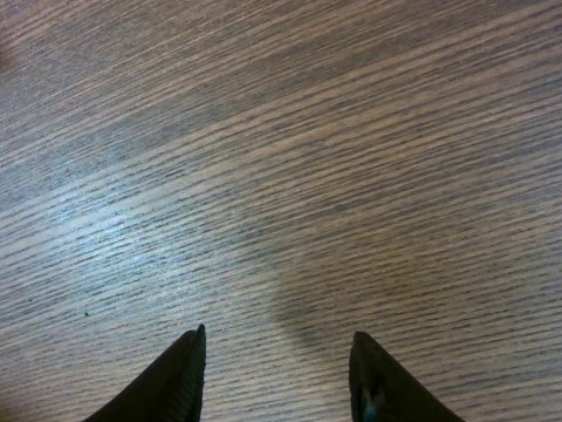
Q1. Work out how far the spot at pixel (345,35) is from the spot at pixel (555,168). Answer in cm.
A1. 7.0cm

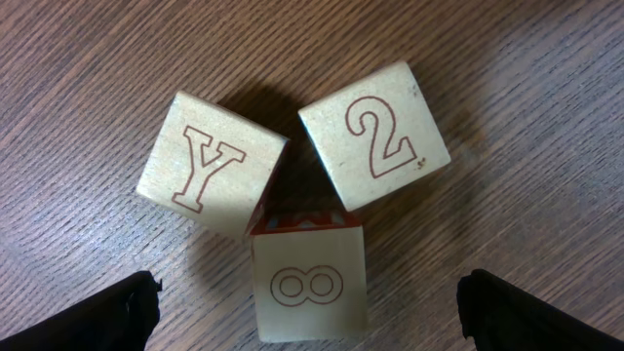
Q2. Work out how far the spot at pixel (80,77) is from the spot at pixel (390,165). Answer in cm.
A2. 10.7cm

